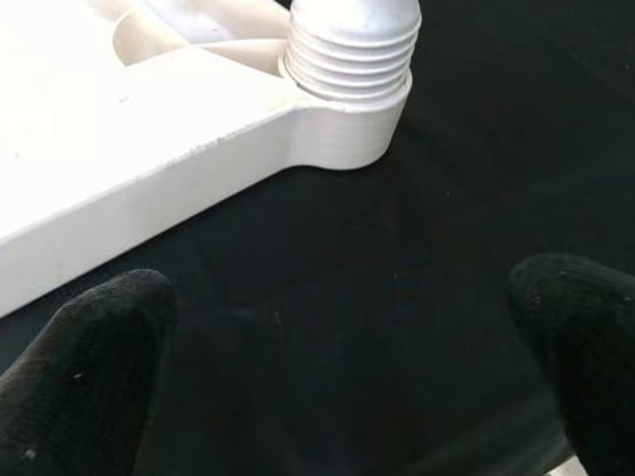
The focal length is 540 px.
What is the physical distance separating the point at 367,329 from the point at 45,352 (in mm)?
151

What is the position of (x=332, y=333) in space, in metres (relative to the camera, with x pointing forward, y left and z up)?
(0.206, -0.006, -0.036)

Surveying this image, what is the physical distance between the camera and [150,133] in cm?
19.6

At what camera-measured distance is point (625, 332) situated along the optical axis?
7.2cm

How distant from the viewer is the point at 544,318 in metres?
0.09

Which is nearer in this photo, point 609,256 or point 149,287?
point 149,287

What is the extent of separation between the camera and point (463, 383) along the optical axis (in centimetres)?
19.8

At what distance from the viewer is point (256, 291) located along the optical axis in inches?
8.38

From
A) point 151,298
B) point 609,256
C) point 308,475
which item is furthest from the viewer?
point 609,256

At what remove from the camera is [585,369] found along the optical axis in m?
0.08

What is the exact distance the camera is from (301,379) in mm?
194

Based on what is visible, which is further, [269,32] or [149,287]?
[269,32]

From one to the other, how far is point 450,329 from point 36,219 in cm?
15.3

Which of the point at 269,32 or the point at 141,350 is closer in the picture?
the point at 141,350

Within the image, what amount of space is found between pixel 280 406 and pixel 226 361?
0.03 meters

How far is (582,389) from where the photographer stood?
81 millimetres

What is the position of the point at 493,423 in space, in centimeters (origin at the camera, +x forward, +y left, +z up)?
(19.3, -6.2, -6.6)

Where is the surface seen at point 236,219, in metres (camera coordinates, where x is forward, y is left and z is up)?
(0.233, 0.035, 0.008)

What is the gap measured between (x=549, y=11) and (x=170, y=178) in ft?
1.02

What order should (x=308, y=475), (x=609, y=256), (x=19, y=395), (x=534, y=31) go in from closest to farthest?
(x=19, y=395) < (x=308, y=475) < (x=609, y=256) < (x=534, y=31)

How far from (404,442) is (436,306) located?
0.06 metres

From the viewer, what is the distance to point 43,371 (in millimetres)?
66

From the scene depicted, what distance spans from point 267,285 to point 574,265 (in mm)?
143
